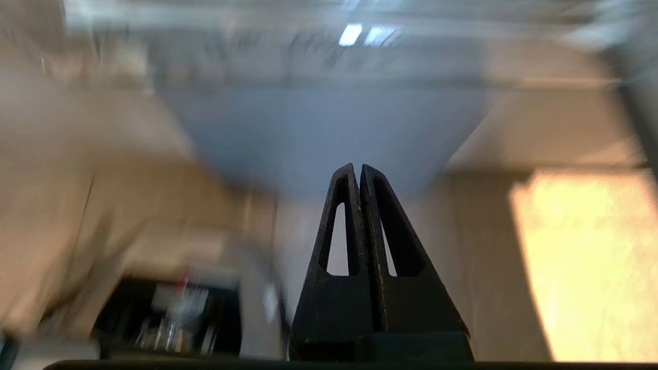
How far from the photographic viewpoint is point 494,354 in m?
0.977

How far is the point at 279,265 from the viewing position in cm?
100.9

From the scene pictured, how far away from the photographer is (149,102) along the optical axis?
28.64 inches

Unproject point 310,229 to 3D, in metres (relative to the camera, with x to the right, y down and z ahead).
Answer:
(-0.059, 0.142, 1.051)

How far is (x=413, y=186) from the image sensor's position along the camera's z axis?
111.1 cm

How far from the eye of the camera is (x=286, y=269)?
100.8cm

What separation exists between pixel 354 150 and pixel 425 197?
1.482 ft

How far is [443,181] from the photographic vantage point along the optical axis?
3.799ft

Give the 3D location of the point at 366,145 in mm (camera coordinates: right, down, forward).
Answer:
(89, -95, 787)

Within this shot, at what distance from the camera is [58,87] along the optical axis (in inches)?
26.23

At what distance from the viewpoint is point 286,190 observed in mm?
1057

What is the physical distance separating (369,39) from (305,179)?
553 mm

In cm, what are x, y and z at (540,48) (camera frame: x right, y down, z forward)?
(31.9, -20.7, 49.4)

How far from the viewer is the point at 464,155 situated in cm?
107.1
